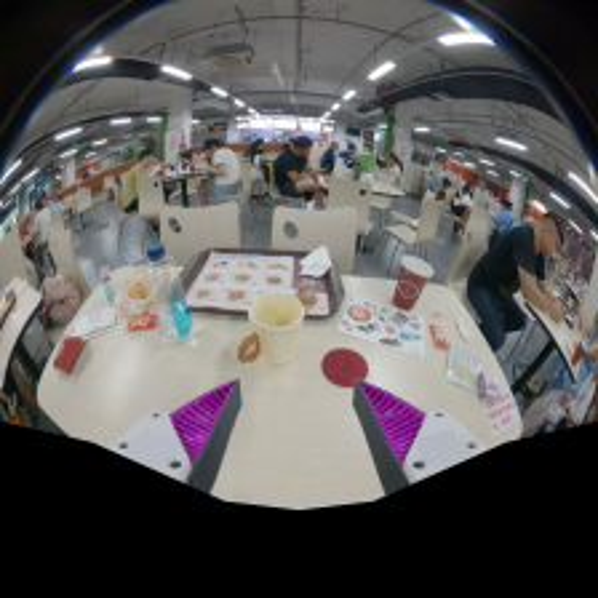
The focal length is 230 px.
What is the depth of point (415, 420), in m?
0.089
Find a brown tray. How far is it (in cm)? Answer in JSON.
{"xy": [332, 281], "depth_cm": 60.0}
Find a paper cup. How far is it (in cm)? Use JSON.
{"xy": [278, 316], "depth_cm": 43.4}
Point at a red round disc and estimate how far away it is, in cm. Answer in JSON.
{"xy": [340, 367], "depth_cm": 42.4}
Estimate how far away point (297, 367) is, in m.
0.420
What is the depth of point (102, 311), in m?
0.455
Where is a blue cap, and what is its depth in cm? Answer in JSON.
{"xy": [156, 252], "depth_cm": 32.0}
